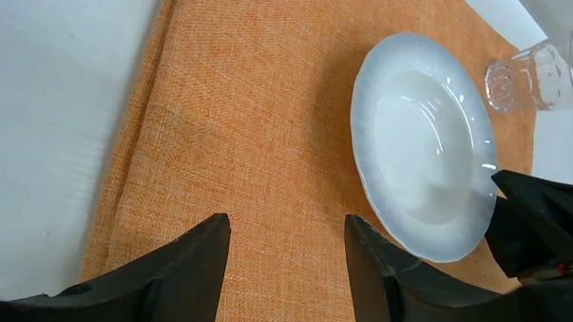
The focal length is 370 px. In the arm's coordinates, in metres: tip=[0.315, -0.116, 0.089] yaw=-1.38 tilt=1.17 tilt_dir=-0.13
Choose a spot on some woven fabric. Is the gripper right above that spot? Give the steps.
Woven fabric: at (235, 129)
Where the gripper would land: (212, 230)
Error right in the picture ≈ 0.009 m
Error up in the picture ≈ 0.059 m
Picture right, in the arm's axes = (cos(yaw), sin(yaw)) = (cos(-1.38), sin(-1.38)) = (0.190, -0.982)
Picture up, in the arm's axes = (-sin(yaw), cos(yaw)) = (0.982, 0.190)
Move = error right × picture right + error up × picture up = 0.009 × (0.190, -0.982) + 0.059 × (0.982, 0.190) = (0.060, 0.002) m
Target = tip + move = (0.315, -0.116) + (0.060, 0.002) = (0.375, -0.114) m
Length of the move = √(0.060² + 0.002²) = 0.060 m
Lined up (within 0.02 m)? 0.060 ≥ 0.02, so no
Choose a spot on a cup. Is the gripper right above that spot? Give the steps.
Cup: at (552, 76)
Where the gripper would land: (212, 230)
Error right in the picture ≈ 0.336 m
Error up in the picture ≈ 0.165 m
Picture right, in the arm's axes = (cos(yaw), sin(yaw)) = (cos(-1.38), sin(-1.38)) = (0.190, -0.982)
Picture up, in the arm's axes = (-sin(yaw), cos(yaw)) = (0.982, 0.190)
Move = error right × picture right + error up × picture up = 0.336 × (0.190, -0.982) + 0.165 × (0.982, 0.190) = (0.226, -0.299) m
Target = tip + move = (0.315, -0.116) + (0.226, -0.299) = (0.541, -0.415) m
Length of the move = √(0.226² + (-0.299)²) = 0.375 m
Lined up (within 0.02 m)? 0.375 ≥ 0.02, so no
